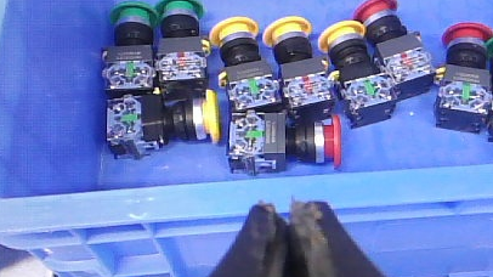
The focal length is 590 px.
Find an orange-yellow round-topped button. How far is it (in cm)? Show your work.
Pixel: (238, 24)
Opposite edges: (209, 36), (257, 23)
Span in the image = sqrt((257 - 209)^2 + (36 - 23)^2) = 50 px
Real span ≈ 3.8 cm
Depth = focal length * real span / span in the image = 590 * 3.8 / 50 = 44.8 cm
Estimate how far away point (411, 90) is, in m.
0.44
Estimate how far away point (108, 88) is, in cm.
41.8
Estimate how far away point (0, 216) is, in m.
0.23
